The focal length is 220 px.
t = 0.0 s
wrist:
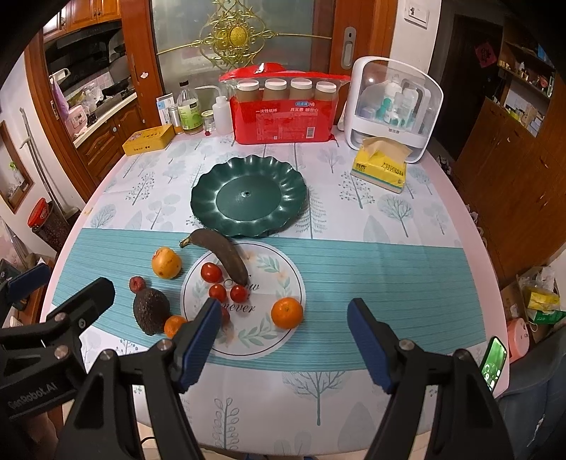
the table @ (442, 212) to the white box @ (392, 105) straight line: 33.3 centimeters
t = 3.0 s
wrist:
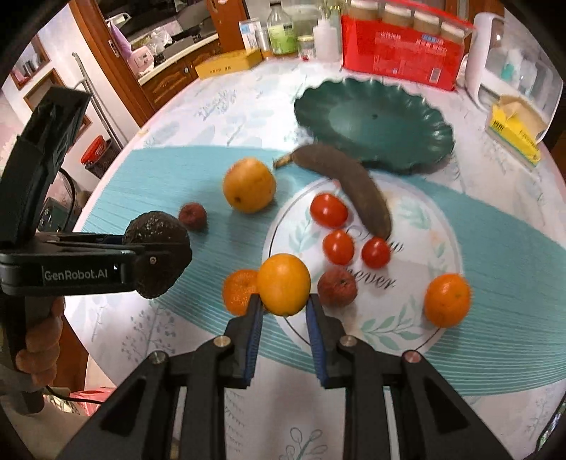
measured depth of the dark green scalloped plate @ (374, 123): 25.8 centimeters
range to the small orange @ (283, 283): 10.5 centimeters
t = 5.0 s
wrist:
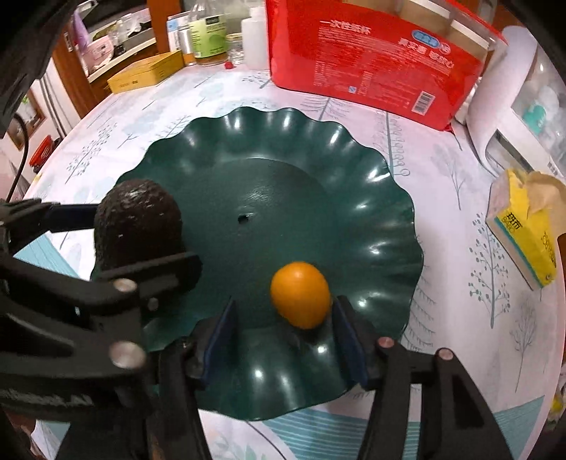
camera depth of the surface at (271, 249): 14.3 centimeters
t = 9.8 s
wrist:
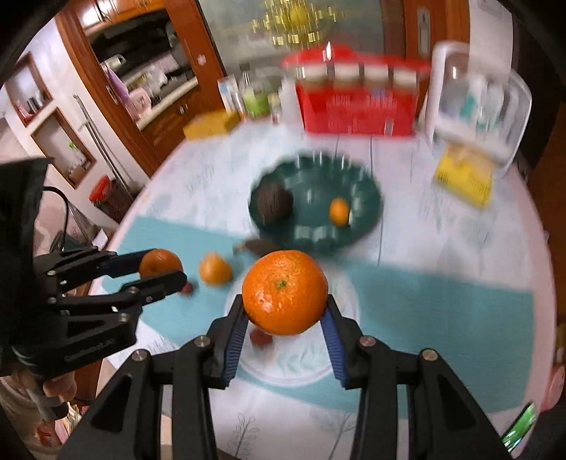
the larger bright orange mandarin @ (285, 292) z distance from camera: 10.1 centimeters
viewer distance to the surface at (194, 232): 42.4 centimeters
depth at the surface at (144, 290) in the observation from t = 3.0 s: 13.8 centimeters
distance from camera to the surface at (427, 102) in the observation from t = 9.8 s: 37.7 centimeters
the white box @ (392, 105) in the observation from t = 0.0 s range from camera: 47.6 centimeters
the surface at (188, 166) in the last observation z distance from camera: 56.7 centimeters
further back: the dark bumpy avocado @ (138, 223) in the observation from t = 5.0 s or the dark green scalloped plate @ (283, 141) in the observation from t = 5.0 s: the dark green scalloped plate
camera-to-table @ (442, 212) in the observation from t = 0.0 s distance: 45.2 centimeters
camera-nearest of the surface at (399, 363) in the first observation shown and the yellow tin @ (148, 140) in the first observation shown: the surface at (399, 363) in the first observation shown
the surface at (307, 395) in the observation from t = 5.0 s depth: 9.1 centimeters
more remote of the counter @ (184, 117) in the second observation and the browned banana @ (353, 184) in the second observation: the counter
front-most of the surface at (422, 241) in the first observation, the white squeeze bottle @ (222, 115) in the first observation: the surface at (422, 241) in the first observation
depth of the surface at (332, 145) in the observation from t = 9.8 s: 48.2 centimeters
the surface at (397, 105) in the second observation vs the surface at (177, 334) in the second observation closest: the surface at (177, 334) in the second observation
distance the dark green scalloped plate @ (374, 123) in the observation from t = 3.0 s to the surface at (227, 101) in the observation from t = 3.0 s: 29.1 centimeters
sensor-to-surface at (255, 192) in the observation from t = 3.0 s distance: 19.5 centimeters
